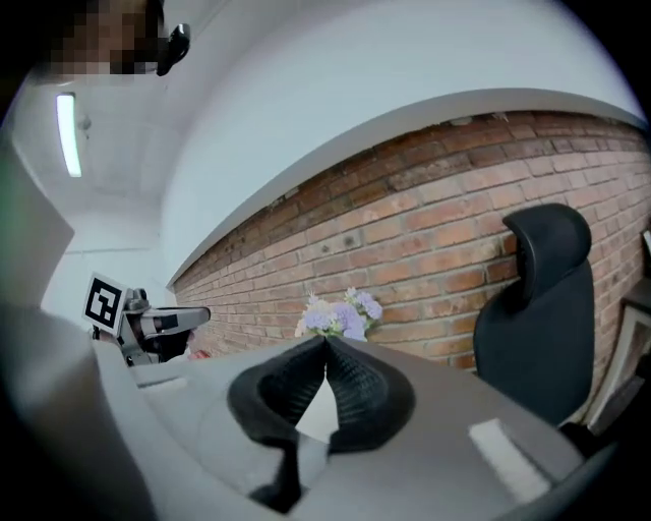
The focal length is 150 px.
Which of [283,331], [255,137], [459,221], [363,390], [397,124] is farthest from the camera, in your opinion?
[283,331]

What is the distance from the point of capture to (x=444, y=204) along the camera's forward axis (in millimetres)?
332

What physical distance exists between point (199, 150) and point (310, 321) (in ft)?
4.307

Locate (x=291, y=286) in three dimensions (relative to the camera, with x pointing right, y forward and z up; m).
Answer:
(-0.139, 0.583, -0.108)

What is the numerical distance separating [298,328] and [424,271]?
40.3cm

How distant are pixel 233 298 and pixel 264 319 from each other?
30.0 centimetres

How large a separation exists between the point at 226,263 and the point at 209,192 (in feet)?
1.354

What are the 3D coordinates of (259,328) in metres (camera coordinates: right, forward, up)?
(-0.340, 0.703, -0.352)

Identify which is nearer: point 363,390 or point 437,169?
point 363,390

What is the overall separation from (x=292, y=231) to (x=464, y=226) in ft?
1.789

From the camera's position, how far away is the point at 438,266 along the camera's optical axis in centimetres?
34.8

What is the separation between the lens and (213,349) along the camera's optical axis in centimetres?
111.6

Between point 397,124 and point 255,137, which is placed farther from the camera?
point 255,137

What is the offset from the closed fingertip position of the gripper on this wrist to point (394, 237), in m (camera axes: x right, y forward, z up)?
(0.191, 0.295, 0.111)

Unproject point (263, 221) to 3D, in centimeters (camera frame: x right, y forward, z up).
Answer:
(-28.1, 64.5, 16.6)

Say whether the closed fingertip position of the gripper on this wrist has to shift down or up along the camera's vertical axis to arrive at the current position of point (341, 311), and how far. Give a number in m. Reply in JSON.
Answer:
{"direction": "down", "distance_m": 0.074}

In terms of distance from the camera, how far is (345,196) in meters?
0.460

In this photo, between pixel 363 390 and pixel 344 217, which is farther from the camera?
pixel 344 217

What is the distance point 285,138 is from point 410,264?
0.507m

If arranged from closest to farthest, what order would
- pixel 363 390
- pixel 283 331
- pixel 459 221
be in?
pixel 363 390
pixel 459 221
pixel 283 331

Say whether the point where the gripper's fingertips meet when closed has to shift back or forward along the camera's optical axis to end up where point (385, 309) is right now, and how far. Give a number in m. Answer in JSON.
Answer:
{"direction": "forward", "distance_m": 0.312}

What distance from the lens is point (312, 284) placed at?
53.5 centimetres

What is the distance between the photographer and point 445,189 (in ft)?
1.069

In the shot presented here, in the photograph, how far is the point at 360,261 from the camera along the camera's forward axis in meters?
0.450

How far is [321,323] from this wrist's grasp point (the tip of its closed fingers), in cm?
25.4

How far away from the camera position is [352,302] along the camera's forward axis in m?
0.379

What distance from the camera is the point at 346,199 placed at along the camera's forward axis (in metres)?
0.460
